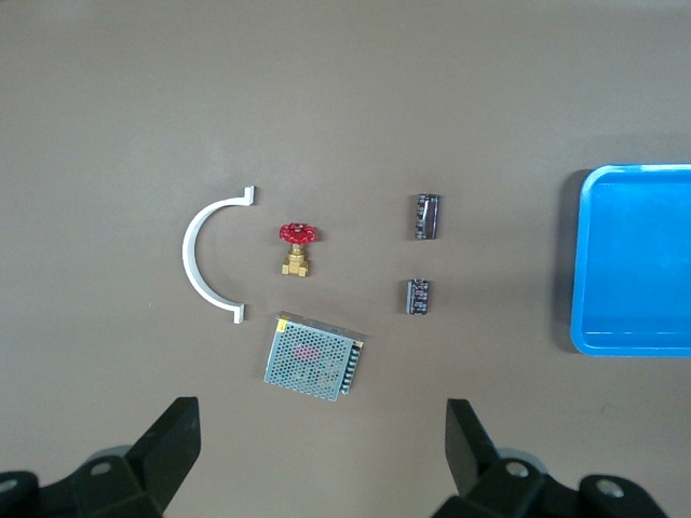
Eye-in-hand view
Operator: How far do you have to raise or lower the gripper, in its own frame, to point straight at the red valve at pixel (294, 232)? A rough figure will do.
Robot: 0.07 m up
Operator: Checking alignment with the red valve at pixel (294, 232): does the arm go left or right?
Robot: left
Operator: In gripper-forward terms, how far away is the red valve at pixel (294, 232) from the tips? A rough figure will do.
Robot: 0.42 m
